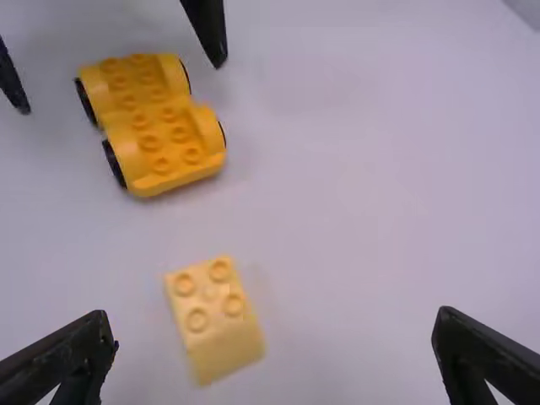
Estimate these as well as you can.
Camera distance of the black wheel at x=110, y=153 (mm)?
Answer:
~165 millimetres
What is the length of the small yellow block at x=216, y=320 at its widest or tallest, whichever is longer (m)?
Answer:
~0.048 metres
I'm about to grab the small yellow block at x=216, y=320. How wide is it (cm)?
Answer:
~3.1 centimetres
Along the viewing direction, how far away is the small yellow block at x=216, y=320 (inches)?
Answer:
~5.5 inches
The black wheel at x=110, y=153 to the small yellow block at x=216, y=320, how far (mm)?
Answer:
~97 millimetres
